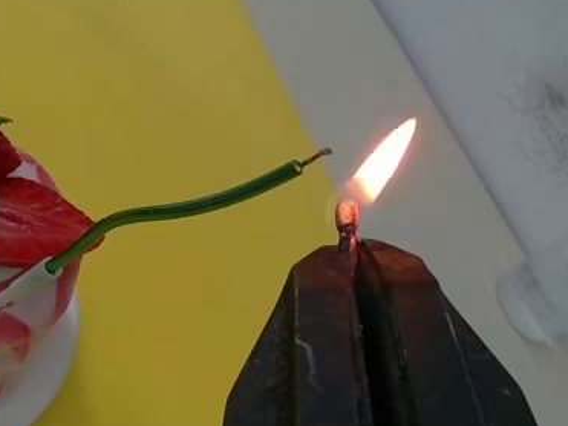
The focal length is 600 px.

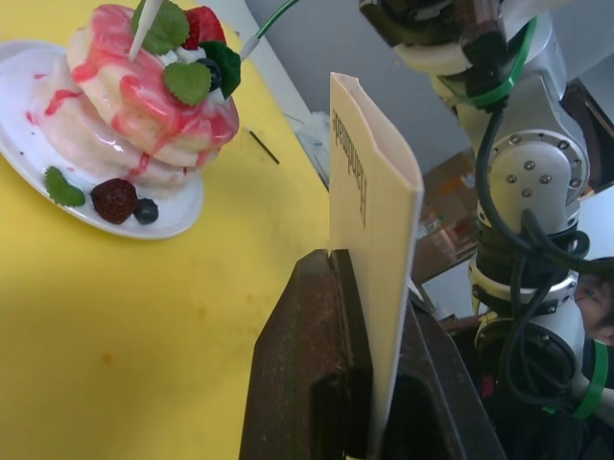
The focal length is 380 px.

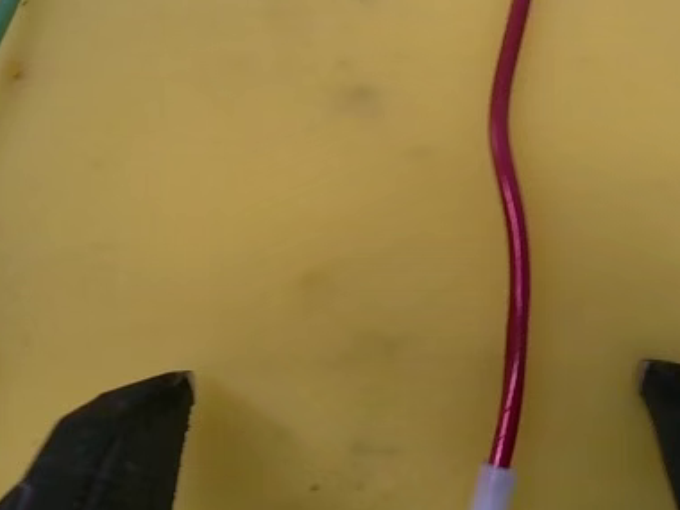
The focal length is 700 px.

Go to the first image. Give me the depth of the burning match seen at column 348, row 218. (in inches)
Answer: 4.1
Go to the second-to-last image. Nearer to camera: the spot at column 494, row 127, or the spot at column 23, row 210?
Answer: spot at column 23, row 210
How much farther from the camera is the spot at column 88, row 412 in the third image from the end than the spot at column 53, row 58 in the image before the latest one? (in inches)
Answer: 1.4
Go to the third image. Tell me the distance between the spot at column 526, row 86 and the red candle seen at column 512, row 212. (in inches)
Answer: 0.8
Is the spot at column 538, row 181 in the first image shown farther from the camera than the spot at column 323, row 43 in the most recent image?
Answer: yes
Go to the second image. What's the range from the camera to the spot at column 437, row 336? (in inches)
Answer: 2.6
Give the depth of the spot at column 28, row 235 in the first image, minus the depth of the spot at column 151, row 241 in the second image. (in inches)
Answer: -1.4
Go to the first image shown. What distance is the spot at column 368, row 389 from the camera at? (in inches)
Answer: 2.8
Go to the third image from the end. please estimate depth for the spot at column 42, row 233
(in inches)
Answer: 6.8
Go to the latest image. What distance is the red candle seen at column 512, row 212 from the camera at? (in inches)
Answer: 4.2
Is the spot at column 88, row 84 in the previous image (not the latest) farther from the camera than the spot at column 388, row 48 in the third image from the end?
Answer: no
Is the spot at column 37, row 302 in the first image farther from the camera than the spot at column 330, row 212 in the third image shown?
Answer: yes
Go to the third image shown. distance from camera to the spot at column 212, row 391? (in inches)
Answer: 4.2
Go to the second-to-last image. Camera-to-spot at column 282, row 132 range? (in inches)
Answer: 18.2
